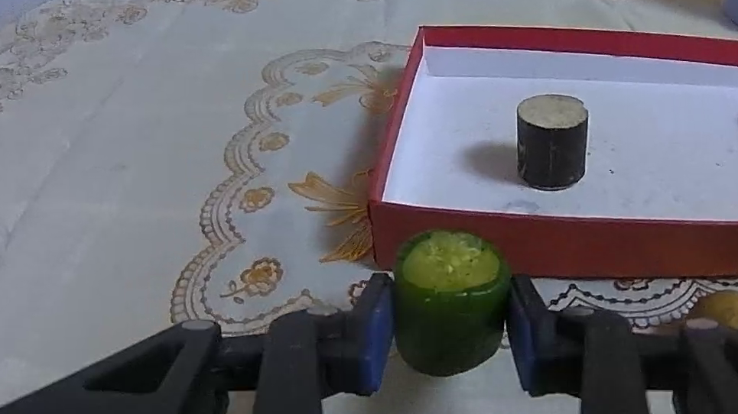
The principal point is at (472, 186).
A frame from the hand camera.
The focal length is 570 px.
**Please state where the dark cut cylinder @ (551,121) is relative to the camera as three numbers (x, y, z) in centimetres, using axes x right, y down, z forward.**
4.4, -1.2, 25.3

